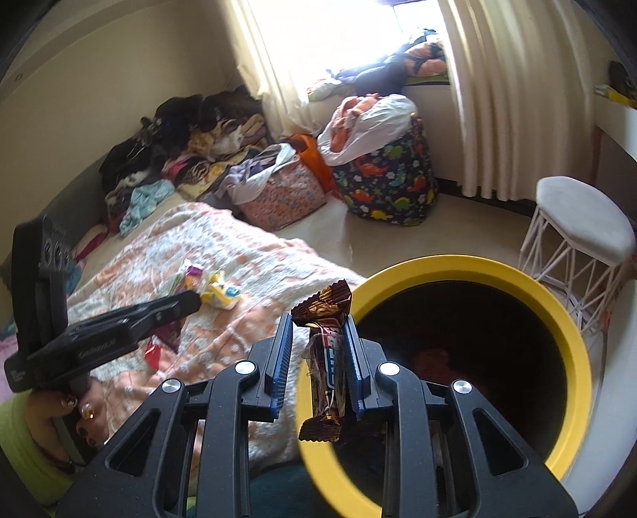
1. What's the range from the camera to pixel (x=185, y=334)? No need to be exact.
30 centimetres
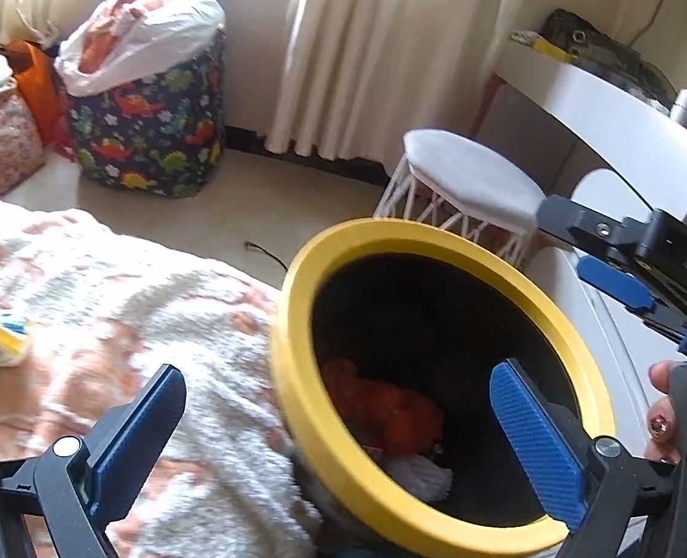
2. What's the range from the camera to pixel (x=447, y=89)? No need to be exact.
104 centimetres
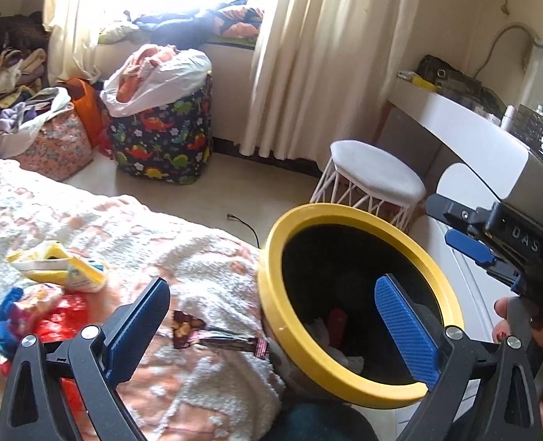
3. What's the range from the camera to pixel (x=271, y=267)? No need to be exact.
22 centimetres
